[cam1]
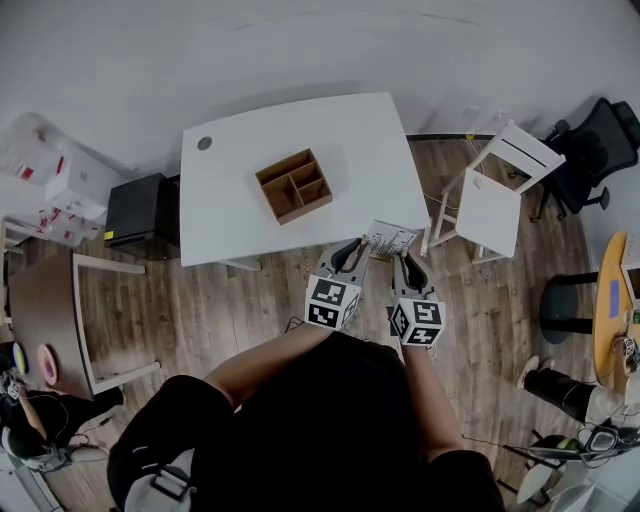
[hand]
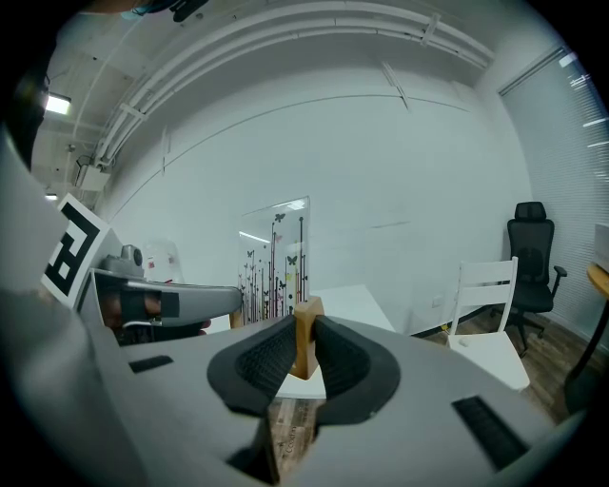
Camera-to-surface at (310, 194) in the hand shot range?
about 970 mm
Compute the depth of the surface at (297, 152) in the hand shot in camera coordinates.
about 943 mm
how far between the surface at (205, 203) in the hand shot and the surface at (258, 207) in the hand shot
about 535 mm
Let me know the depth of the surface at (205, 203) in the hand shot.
about 1080 mm
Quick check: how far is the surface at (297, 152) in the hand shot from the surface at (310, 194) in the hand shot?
about 335 mm
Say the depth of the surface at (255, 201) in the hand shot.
about 1023 mm
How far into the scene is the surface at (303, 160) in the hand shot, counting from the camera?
about 946 mm
